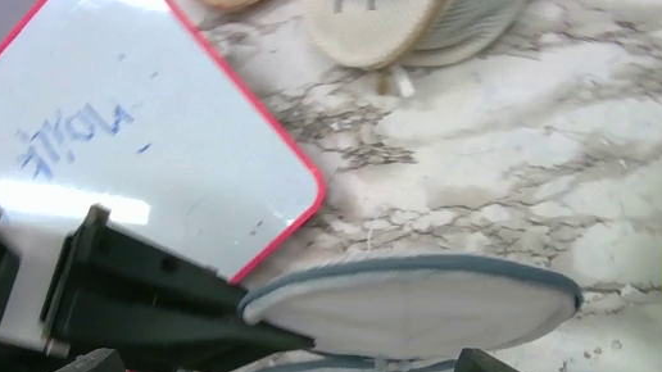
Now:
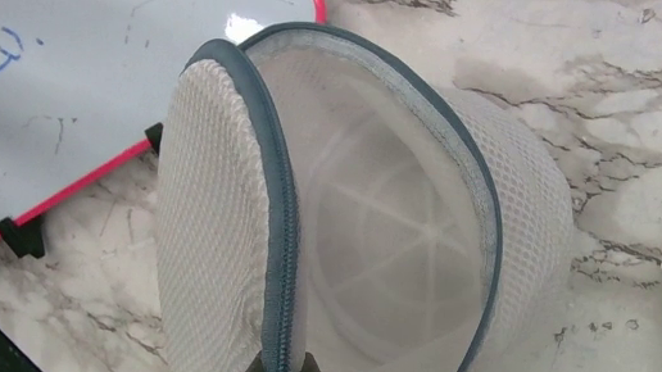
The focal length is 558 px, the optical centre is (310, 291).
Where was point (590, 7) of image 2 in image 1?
[508, 133]
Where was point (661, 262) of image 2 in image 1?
[620, 291]
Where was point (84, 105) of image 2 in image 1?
hidden
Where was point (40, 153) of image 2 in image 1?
hidden
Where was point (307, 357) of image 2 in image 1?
moved
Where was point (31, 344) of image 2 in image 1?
out of view
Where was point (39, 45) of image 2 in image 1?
hidden
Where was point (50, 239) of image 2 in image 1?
out of view
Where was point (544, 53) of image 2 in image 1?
[486, 170]
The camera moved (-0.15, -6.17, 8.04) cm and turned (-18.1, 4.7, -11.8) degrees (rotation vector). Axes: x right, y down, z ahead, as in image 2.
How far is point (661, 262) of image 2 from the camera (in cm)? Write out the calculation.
In image 1: (620, 291)
Lens distortion: small
Without the rotation = (620, 291) rotated by (18.1, -4.7, 11.8) degrees = (583, 174)
Disparity in y = 174 - 262 = -88 px
Pixels from centre = 174 - 291 = -117 px
Depth = (focal length × move down - pixels from centre × move ahead) / disparity = (558 × (-6.17) - (-117) × 8.04) / (-88) = (-3442.86 - (-940.68)) / (-88) = -2502.18 / (-88) = 28.4 cm
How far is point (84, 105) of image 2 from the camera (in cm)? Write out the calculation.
In image 1: hidden, so can't triangulate
Depth by eye ≈ 37.2 cm
